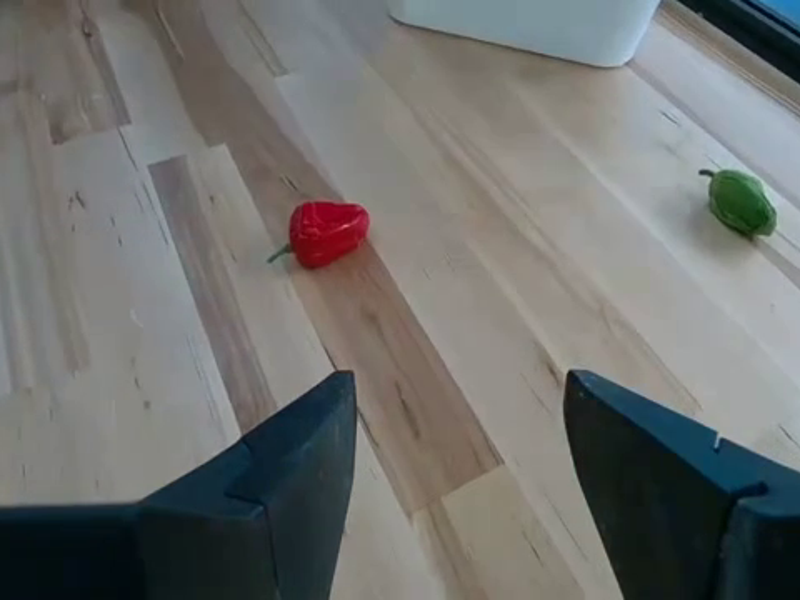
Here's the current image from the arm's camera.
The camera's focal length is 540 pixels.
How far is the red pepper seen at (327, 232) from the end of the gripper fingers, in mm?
The red pepper seen at (327, 232) sits 160 mm from the gripper's fingertips.
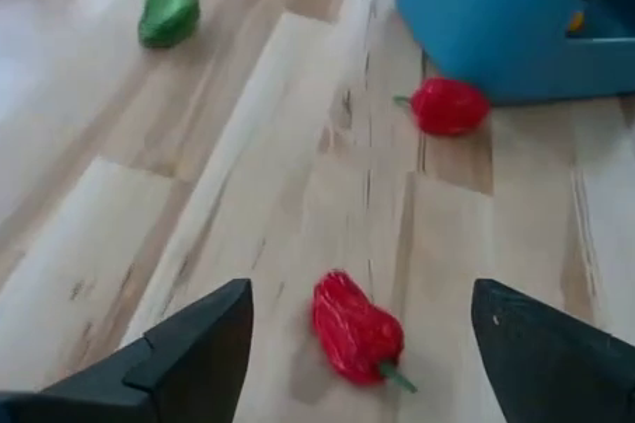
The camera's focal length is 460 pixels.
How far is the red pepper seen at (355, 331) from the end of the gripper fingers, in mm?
The red pepper seen at (355, 331) sits 41 mm from the gripper's fingertips.
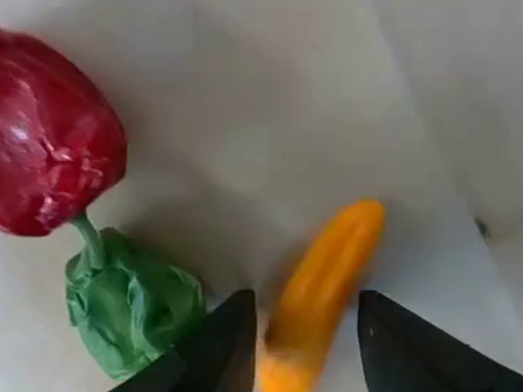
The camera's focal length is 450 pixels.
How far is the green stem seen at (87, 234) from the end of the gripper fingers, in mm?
The green stem seen at (87, 234) sits 55 mm from the gripper's fingertips.
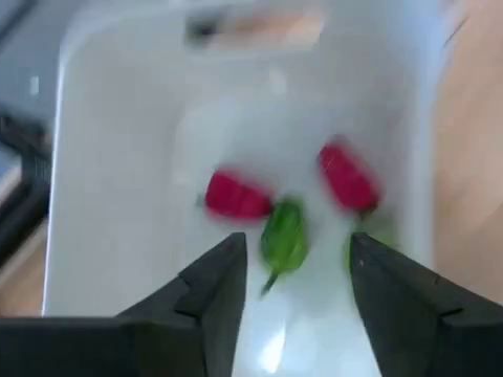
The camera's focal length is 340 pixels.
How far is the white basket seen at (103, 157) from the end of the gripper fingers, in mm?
The white basket seen at (103, 157) sits 92 mm from the gripper's fingertips.
